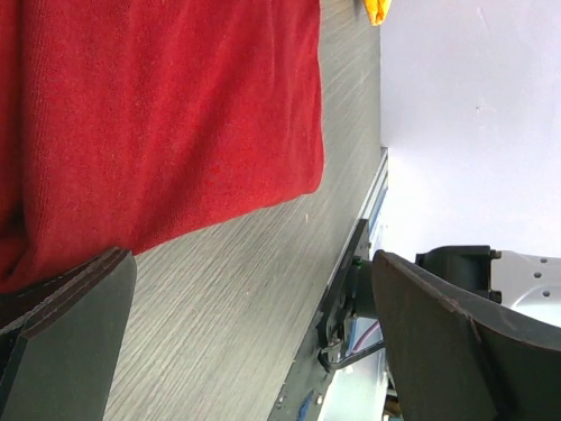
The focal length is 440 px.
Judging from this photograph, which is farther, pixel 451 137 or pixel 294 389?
pixel 451 137

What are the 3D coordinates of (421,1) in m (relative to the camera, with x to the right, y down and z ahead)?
(0.192, -0.285, 0.603)

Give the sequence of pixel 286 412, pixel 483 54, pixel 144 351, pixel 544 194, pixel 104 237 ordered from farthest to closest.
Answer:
1. pixel 544 194
2. pixel 483 54
3. pixel 286 412
4. pixel 144 351
5. pixel 104 237

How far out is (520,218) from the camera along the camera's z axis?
70.3 cm

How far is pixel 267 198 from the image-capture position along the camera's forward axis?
21.3 centimetres

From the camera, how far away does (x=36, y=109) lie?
0.337ft

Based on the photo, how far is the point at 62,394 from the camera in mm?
93

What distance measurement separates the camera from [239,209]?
19.2cm

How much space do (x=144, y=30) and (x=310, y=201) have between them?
235mm

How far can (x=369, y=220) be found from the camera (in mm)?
615

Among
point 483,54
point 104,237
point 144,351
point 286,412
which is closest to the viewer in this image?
point 104,237

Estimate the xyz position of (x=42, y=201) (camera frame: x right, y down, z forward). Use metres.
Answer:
(-0.058, -0.002, 0.105)

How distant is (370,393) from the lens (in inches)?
29.56

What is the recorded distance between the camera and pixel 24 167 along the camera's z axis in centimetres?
10.3

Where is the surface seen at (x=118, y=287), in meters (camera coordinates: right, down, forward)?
(-0.049, 0.023, 0.130)

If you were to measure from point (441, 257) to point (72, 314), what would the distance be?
1.293 ft

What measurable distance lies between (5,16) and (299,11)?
194 millimetres

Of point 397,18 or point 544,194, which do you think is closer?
point 397,18

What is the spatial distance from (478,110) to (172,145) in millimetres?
601

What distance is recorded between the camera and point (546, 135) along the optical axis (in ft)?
2.073

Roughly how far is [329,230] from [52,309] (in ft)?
1.125

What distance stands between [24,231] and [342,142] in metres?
0.366
